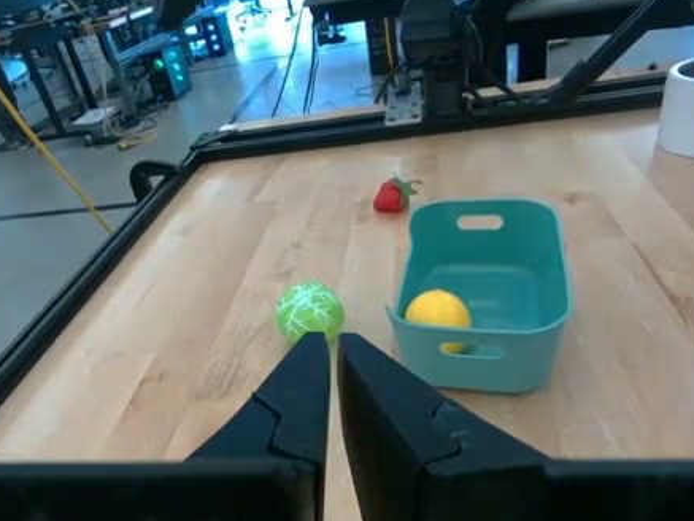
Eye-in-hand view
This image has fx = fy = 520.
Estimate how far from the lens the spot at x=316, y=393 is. Approximately 3.0 inches.
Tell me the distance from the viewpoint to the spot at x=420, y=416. Approximately 2.8 inches.
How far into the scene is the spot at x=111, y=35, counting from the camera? 178.9 inches.
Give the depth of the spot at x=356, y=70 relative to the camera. Estimated at 155.6 inches.
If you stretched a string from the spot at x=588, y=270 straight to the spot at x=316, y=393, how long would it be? My estimate is 15.6 inches.
